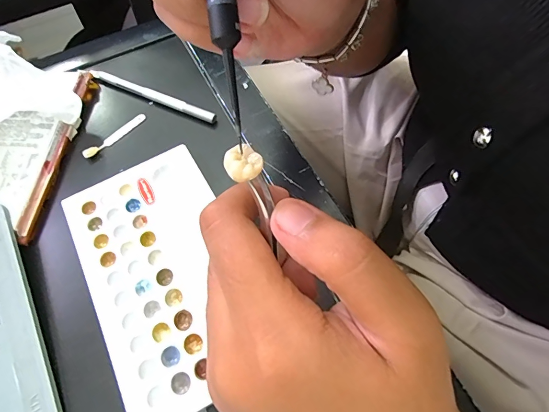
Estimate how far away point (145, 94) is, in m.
0.30
